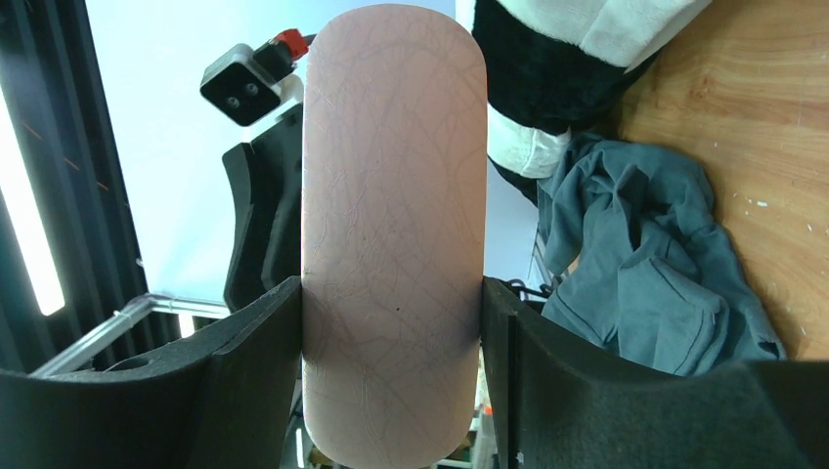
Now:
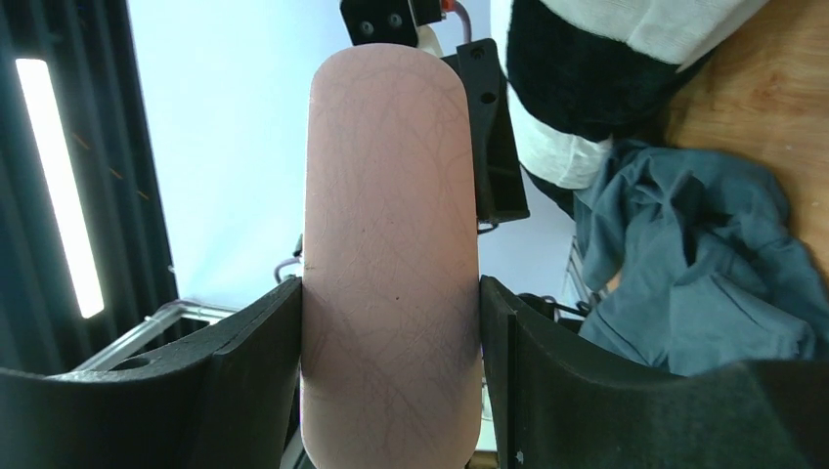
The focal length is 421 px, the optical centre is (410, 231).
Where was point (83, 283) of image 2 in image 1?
[41, 279]
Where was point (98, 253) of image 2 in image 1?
[56, 248]
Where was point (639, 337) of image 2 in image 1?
[594, 316]
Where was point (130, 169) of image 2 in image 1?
[88, 159]
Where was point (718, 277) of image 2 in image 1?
[655, 260]
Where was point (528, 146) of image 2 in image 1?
[493, 138]
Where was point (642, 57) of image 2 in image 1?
[593, 59]
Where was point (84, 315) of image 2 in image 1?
[44, 311]
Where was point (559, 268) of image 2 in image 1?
[526, 252]
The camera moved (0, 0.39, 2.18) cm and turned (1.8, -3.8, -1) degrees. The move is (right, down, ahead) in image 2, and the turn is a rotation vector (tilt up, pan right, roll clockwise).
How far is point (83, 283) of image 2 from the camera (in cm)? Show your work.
In image 1: (41, 279)
Lens distortion: small
Without the rotation = (41, 279) rotated by (-1.8, 3.8, 1) degrees = (86, 284)
Shift in x = 86 - 83 = 3 px, too small to triangulate
Estimated depth ~ 253.9 cm
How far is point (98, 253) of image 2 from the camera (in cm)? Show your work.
In image 1: (56, 248)
Lens distortion: small
Without the rotation = (56, 248) rotated by (-1.8, 3.8, 1) degrees = (100, 254)
Shift in x = 100 - 98 = 2 px, too small to triangulate
Estimated depth ~ 263.3 cm
